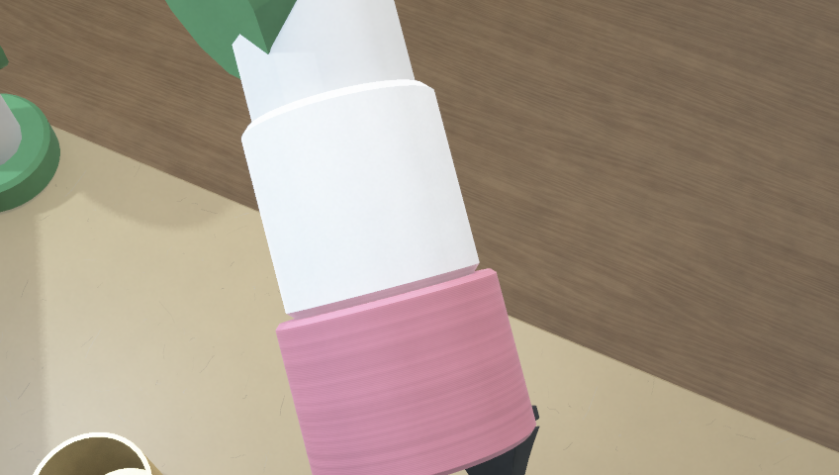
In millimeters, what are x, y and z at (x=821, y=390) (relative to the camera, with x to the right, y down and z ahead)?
(611, 232, 1361)

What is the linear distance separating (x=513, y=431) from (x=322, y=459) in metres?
0.065

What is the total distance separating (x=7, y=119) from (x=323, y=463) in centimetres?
55.4

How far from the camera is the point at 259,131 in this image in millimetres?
306

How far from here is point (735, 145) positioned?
1.569 meters

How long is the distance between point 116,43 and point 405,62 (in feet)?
4.772

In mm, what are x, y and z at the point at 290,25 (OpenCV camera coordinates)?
(-44, -72, 302)

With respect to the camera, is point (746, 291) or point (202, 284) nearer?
point (202, 284)

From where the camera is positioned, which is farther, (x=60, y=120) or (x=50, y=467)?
(x=60, y=120)

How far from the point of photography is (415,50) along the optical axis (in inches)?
64.86

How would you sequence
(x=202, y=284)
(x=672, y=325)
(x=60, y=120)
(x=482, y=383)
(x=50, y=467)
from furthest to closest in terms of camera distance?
(x=60, y=120) → (x=672, y=325) → (x=202, y=284) → (x=50, y=467) → (x=482, y=383)

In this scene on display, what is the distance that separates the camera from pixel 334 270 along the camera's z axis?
0.968ft

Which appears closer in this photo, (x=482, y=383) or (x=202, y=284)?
(x=482, y=383)

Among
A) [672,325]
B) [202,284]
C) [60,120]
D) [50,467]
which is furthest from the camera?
[60,120]

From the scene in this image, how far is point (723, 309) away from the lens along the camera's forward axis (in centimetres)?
142.0

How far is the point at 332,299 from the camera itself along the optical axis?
296mm

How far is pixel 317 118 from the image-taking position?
0.295 metres

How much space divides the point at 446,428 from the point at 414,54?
1412 millimetres

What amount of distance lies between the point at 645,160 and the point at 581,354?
35.29 inches

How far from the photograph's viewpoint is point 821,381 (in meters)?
1.368

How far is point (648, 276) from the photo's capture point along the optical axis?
1.443 meters

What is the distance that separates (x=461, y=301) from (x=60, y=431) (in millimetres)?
494

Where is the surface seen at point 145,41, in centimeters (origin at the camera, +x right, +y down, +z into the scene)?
(-50.0, -35.9, 163.9)
